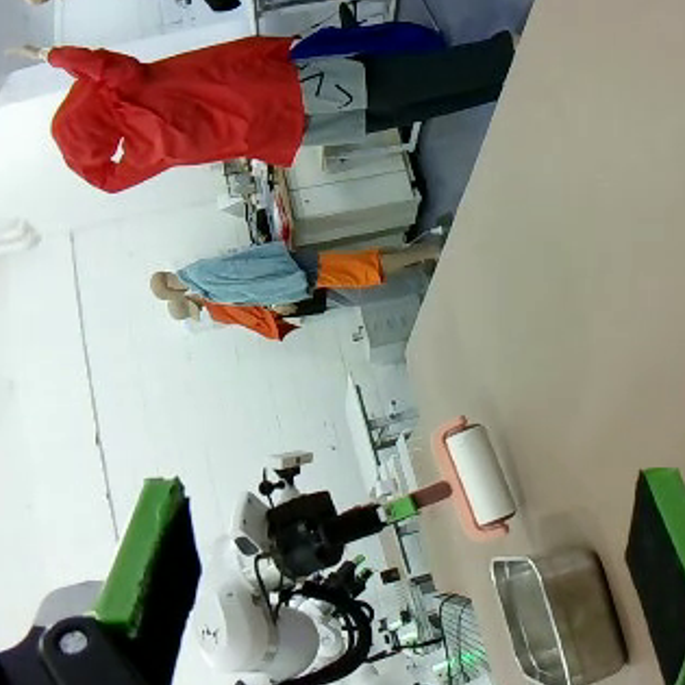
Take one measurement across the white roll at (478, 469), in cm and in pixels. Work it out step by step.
Actual span: about 10.2 cm
Edges: (463, 431), (498, 520)
Apparent span = sqrt((498 - 463)^2 + (520 - 431)^2) = 96 px
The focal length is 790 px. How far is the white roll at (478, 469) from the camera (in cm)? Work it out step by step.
Distance = focal length * actual span / apparent span = 790 * 10.2 / 96 = 83.9 cm
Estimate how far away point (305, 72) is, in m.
2.338
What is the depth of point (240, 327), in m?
4.957
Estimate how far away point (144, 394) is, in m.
4.673
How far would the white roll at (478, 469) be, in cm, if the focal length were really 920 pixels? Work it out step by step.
Distance = focal length * actual span / apparent span = 920 * 10.2 / 96 = 97.8 cm
